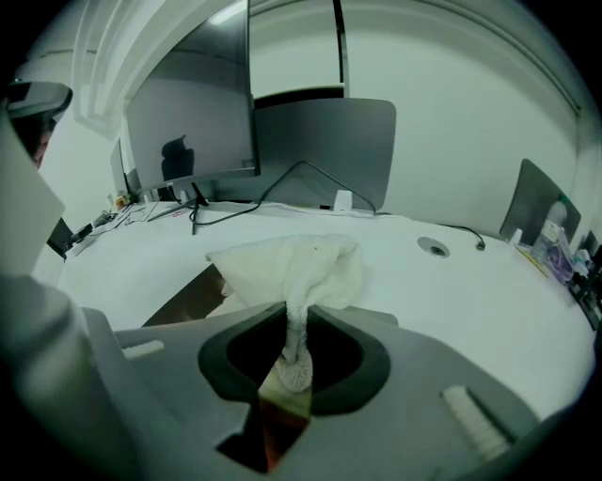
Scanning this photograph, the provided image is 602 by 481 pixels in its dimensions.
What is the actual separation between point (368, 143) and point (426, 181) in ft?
0.53

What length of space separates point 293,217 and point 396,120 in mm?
294

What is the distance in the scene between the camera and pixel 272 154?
0.29m

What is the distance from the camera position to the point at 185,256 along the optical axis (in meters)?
0.20

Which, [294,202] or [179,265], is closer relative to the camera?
[179,265]

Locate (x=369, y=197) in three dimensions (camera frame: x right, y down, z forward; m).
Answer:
(0.146, -0.088, 0.287)

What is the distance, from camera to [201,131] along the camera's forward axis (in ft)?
0.64

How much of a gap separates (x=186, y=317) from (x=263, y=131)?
0.36 metres

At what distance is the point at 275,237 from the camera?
0.25m

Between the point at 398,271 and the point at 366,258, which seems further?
the point at 366,258

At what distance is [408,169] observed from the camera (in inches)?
9.52

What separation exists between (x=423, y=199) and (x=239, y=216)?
0.45m

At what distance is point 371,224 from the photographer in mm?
280

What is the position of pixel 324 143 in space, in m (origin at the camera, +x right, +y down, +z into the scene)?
(0.043, -0.190, 0.252)

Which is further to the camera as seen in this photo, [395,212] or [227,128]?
[395,212]

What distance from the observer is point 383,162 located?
0.24 meters

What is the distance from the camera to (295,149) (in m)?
0.28

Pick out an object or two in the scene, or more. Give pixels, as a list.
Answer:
- cloth (296, 263)
